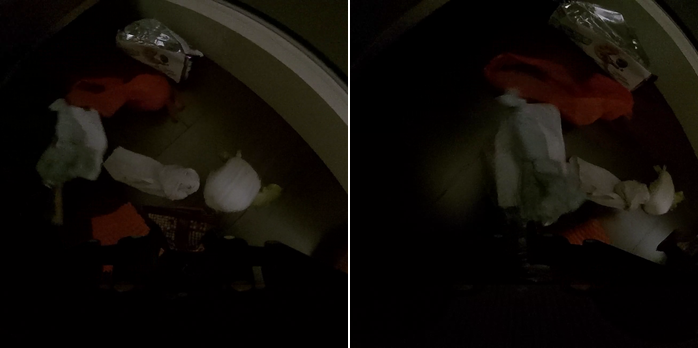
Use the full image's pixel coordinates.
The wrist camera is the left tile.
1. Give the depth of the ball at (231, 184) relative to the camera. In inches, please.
9.1in
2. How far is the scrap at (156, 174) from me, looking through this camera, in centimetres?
28.1cm
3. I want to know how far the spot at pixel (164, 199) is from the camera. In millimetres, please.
271mm
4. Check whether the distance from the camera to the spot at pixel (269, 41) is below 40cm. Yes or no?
yes
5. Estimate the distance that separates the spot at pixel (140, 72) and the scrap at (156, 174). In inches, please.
6.7in
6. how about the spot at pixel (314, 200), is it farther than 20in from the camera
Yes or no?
no
